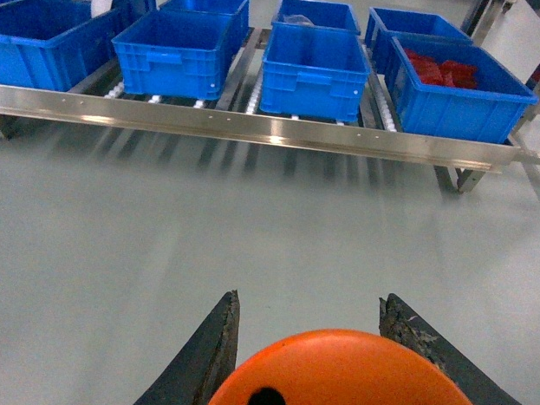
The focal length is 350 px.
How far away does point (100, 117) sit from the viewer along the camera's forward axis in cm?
113.5

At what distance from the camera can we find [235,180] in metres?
1.405

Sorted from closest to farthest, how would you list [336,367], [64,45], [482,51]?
[336,367] → [64,45] → [482,51]

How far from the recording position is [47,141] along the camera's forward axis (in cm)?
150.9

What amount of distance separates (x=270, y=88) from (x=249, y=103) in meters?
0.130

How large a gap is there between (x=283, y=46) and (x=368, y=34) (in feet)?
1.846

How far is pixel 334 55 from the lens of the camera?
139.3 centimetres

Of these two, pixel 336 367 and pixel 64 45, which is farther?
pixel 64 45

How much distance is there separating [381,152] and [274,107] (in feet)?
1.229

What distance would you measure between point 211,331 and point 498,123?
1.261m

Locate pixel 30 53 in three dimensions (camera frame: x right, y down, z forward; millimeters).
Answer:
(-697, -435, 1027)

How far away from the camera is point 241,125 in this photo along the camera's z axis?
3.623 feet

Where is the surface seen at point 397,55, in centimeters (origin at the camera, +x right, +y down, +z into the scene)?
(46.5, -53.6, 127.0)

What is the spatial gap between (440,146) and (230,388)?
117.9 cm

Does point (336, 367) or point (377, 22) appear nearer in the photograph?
point (336, 367)

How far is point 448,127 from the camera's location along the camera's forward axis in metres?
1.094

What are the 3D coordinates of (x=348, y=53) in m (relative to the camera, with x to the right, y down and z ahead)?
(0.309, -0.591, 1.382)

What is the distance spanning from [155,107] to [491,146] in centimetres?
105.8

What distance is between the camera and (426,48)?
54.12 inches

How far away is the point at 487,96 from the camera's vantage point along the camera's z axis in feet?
3.306

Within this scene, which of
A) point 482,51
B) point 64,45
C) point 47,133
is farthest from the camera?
point 47,133

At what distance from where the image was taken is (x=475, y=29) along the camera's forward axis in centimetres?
157.0

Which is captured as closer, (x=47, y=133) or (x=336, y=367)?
(x=336, y=367)
